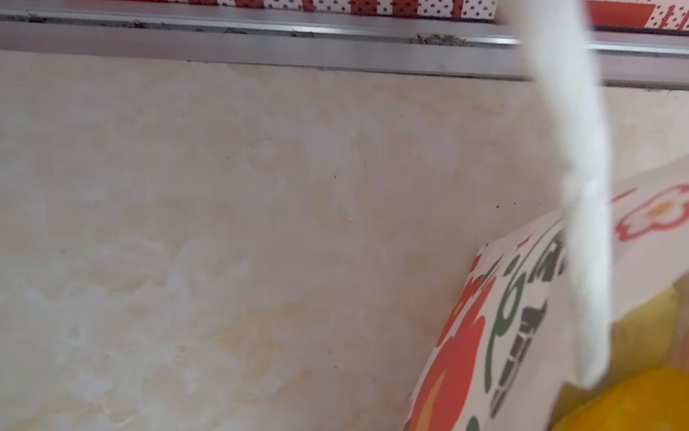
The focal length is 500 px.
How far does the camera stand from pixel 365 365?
315 mm

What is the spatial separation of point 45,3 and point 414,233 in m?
0.277

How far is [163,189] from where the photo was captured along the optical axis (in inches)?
13.61

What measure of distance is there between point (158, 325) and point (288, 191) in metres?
0.107

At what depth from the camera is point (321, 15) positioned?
38.4cm

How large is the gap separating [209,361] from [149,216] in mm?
91

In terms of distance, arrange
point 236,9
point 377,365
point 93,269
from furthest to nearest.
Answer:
point 236,9 > point 93,269 > point 377,365

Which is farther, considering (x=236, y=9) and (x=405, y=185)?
(x=236, y=9)

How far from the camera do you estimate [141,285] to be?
333mm

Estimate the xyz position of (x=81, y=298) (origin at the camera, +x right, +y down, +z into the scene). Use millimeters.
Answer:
(-148, 48, 334)

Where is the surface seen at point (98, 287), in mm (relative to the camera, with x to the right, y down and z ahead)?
(-139, 42, 335)

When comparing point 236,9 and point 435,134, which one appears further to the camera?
point 236,9

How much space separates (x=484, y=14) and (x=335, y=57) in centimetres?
12.0

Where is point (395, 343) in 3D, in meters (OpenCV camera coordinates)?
(0.035, 0.077, 0.316)

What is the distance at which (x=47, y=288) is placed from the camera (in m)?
0.336

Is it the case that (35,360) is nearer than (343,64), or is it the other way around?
(35,360)

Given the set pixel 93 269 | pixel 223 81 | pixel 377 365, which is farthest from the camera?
pixel 223 81

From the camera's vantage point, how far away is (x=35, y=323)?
332 millimetres

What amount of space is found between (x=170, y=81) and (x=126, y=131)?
1.57 inches

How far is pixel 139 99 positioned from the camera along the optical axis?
359mm

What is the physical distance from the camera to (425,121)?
1.139 ft

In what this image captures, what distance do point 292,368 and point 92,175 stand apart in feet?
0.535

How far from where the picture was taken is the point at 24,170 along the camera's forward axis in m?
0.352
